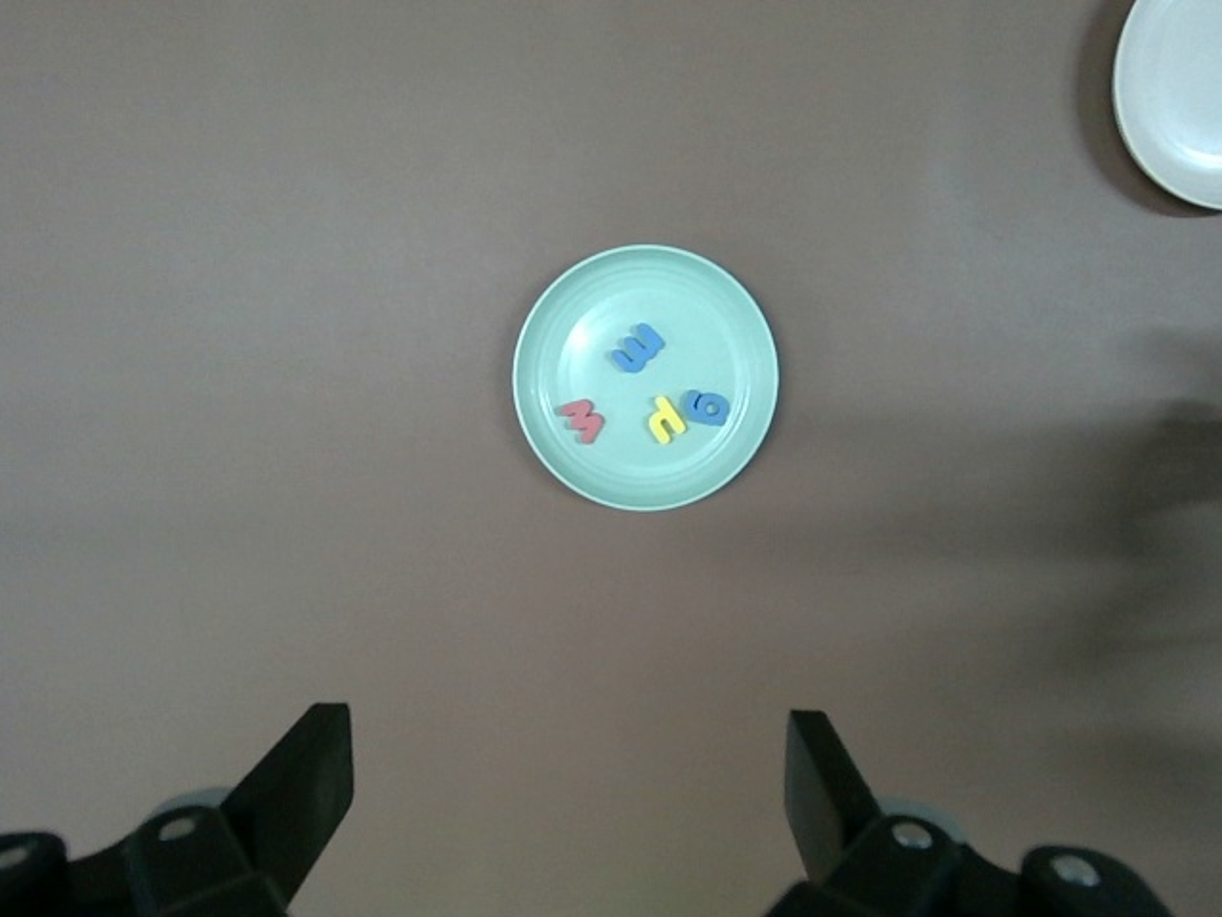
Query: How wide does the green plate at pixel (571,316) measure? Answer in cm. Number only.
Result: 20.0
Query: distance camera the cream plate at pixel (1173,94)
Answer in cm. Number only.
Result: 53.0
